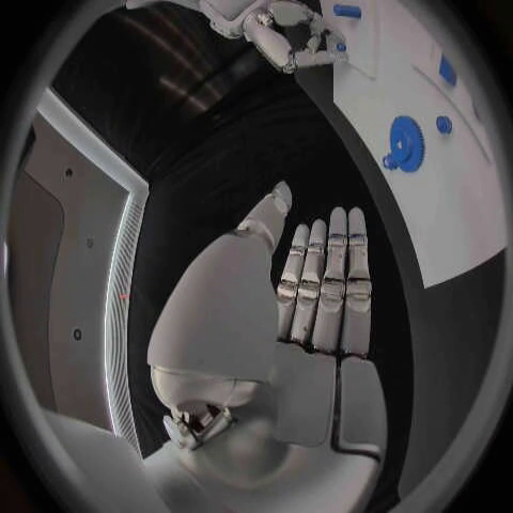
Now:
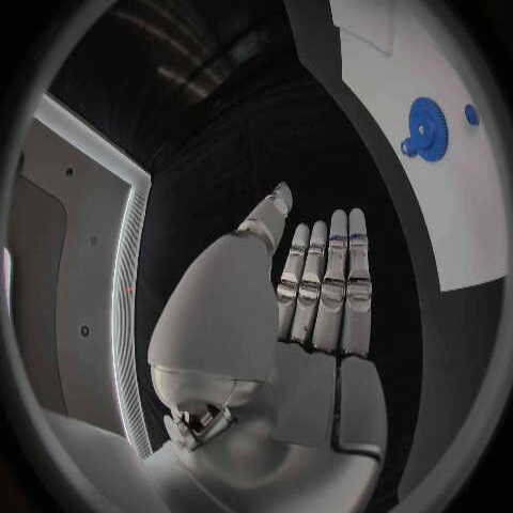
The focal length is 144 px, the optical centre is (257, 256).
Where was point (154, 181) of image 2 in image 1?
[152, 189]
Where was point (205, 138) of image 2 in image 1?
[204, 150]
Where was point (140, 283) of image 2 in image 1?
[135, 290]
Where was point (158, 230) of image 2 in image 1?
[155, 238]
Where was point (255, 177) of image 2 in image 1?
[252, 190]
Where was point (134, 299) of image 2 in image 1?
[128, 306]
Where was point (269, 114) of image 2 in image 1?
[266, 130]
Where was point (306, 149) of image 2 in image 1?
[300, 163]
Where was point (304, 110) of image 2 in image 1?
[299, 126]
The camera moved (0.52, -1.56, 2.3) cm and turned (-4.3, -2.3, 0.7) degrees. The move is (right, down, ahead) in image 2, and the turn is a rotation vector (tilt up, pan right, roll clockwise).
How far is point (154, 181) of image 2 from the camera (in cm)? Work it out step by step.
In image 1: (152, 189)
Lens distortion: too large to triangulate
Depth by eye: about 120.2 cm
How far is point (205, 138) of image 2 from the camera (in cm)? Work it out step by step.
In image 1: (204, 150)
Lens distortion: too large to triangulate
Depth by eye: about 94.8 cm
